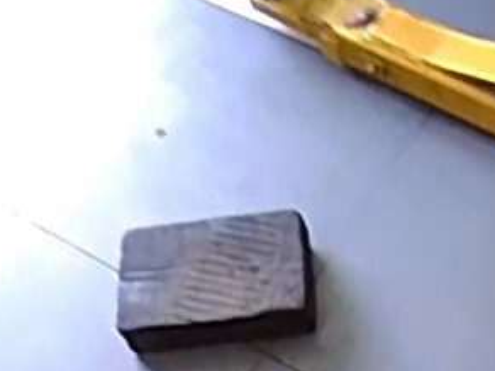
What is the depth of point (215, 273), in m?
1.399
